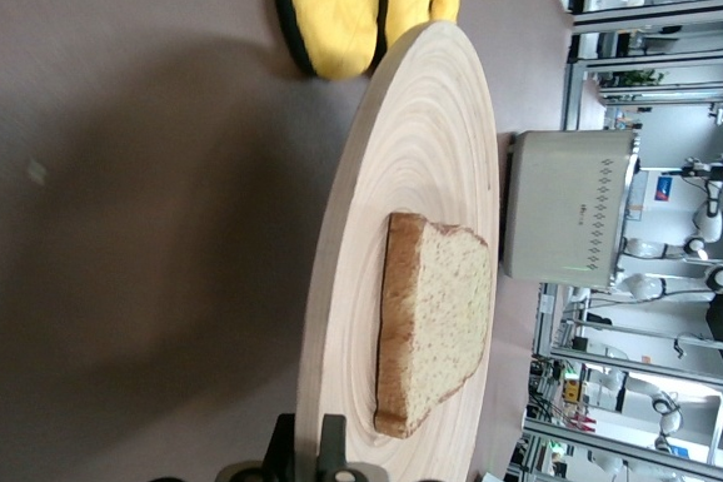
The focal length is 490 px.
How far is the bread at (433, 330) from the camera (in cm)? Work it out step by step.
Actual span ~ 10.3 cm
Edges: (427, 417), (442, 223)
Apparent span = sqrt((442 - 427)**2 + (417 - 223)**2) = 195 px
Depth = focal length * actual span / apparent span = 490 * 10.3 / 195 = 25.9 cm
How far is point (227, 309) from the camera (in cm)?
23.8
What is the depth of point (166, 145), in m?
0.19
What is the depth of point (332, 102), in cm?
29.9
